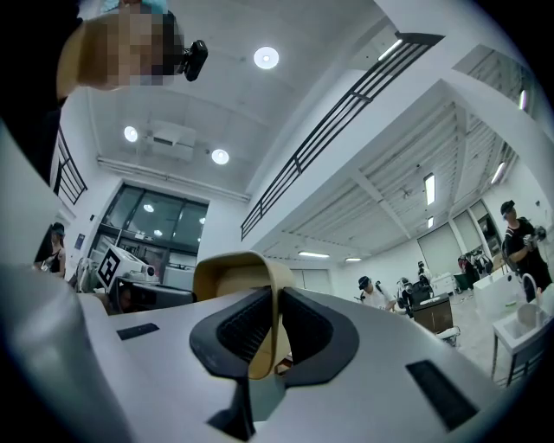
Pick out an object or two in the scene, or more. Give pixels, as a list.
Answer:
- container (246, 285)

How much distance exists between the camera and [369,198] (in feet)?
7.055

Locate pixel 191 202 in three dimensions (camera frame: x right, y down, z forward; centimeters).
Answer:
(-325.6, -82.4, 441.0)

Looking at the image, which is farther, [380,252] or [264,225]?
[380,252]

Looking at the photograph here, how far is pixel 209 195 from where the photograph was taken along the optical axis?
4576mm

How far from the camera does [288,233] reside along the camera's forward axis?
121.76 inches

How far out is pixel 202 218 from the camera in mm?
4389

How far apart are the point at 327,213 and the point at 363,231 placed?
1799 mm

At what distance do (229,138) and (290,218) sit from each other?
3523mm

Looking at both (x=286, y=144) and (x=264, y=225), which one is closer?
(x=264, y=225)

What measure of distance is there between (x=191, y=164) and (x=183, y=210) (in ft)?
5.720

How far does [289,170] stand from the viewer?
2.506 m

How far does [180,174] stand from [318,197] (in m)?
4.842

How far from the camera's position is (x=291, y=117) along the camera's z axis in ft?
8.979

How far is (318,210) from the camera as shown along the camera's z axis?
2.410 meters

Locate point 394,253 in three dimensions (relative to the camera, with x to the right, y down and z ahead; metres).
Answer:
(5.081, 1.243, 4.620)

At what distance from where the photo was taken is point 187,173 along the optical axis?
408.8cm

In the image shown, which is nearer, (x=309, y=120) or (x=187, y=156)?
(x=309, y=120)
